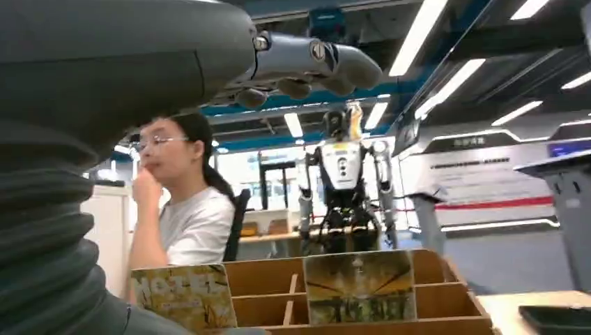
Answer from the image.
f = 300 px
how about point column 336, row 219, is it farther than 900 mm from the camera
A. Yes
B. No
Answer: A.
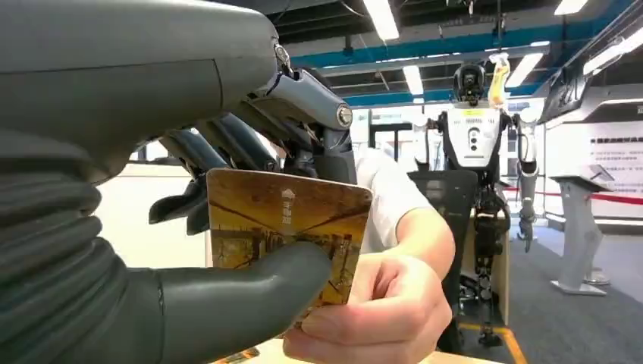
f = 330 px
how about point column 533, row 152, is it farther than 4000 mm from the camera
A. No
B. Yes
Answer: A.
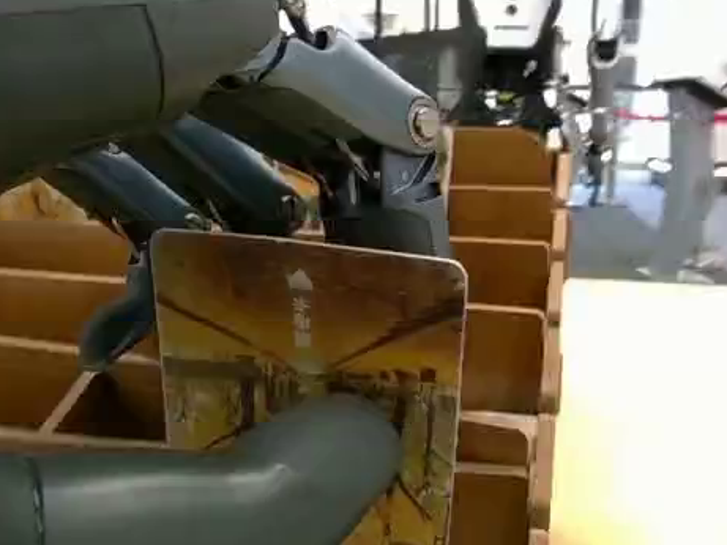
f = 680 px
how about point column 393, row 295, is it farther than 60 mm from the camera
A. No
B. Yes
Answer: B.
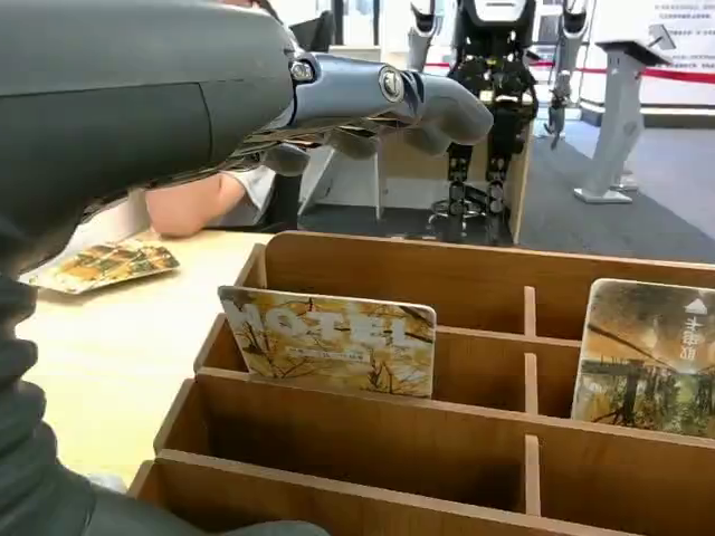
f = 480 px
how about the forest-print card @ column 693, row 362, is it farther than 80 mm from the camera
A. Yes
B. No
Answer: A.
